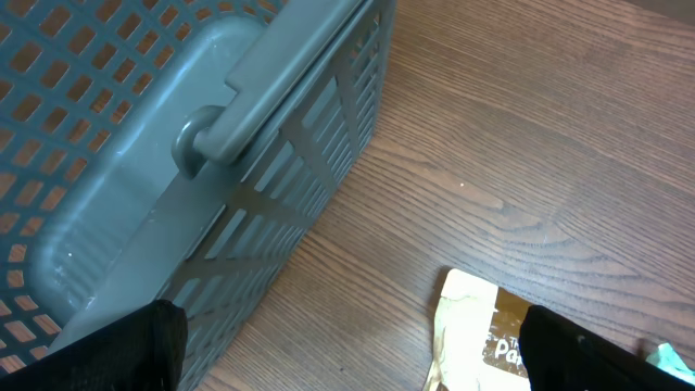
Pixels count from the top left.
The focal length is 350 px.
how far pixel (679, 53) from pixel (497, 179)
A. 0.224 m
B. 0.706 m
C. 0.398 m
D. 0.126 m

A. 0.224 m

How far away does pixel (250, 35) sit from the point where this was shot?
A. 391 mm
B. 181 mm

A. 391 mm

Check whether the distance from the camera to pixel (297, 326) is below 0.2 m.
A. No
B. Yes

A. No

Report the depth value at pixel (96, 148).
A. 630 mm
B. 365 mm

B. 365 mm

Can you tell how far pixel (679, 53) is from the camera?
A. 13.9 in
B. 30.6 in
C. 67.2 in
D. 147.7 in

A. 13.9 in

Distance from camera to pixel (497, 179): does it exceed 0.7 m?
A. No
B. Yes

A. No

